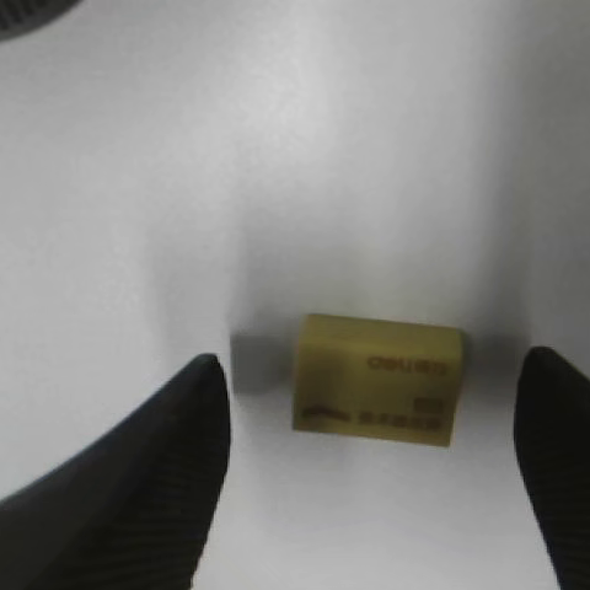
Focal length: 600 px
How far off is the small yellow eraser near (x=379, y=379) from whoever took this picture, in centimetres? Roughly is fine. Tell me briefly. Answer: From the lens, the small yellow eraser near (x=379, y=379) is about 11 centimetres away.
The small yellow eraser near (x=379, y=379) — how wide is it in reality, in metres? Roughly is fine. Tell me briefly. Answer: To grasp the small yellow eraser near (x=379, y=379), the gripper must open about 0.03 metres.
